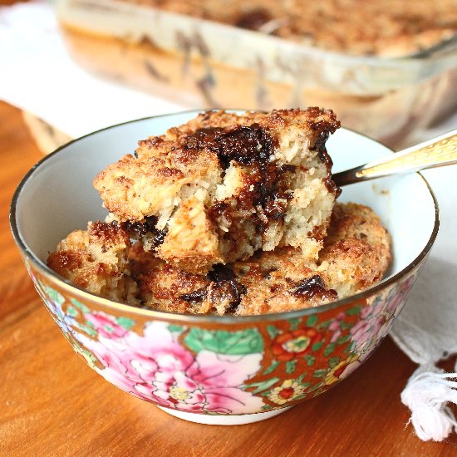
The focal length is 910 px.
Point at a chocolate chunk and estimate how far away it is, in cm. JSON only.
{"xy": [313, 289], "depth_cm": 24.7}
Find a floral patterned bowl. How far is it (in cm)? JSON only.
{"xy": [217, 345], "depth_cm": 22.3}
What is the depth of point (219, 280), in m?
0.262
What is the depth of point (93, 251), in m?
0.266
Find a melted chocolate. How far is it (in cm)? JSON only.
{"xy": [234, 144], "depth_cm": 26.1}
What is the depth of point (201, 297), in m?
0.256
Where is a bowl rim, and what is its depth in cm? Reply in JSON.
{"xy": [205, 318], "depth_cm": 21.8}
